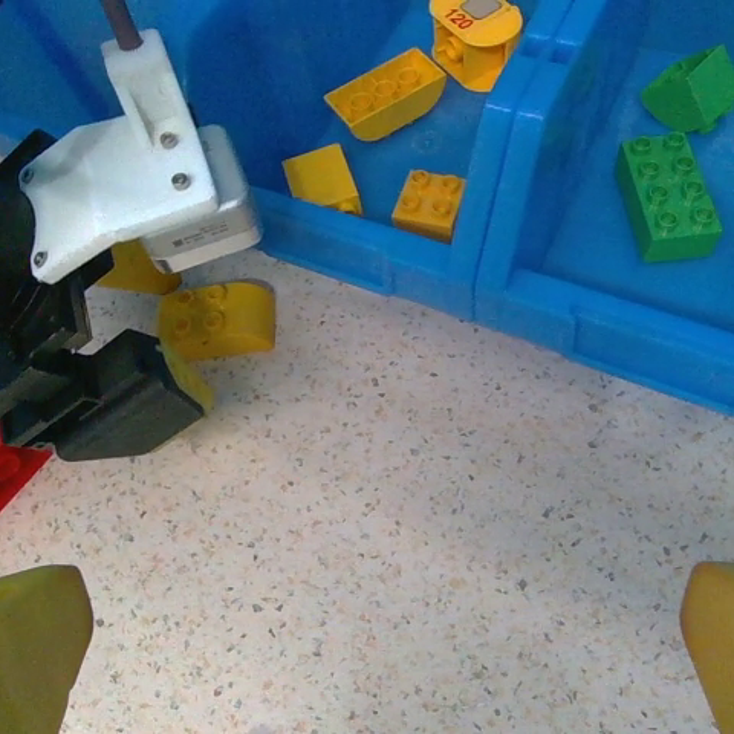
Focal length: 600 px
To slide the green brick located at column 670, row 207 to the horizontal centre of the photo, which way should it move, right or left?
Answer: Left
Which way, left or right, should you tell someone standing behind the camera and facing the same way to turn so the green brick located at column 670, row 207 is straight ahead?
Answer: Right
If fog creeps into the image from the bottom edge, which of the green brick located at column 670, row 207 or the yellow brick located at column 398, row 92 is swallowed first?
Answer: The green brick
In pixel coordinates where y counts downward from the top row, which of the yellow brick located at column 398, row 92 or the green brick located at column 670, row 207 has the larger y value?
Answer: The green brick
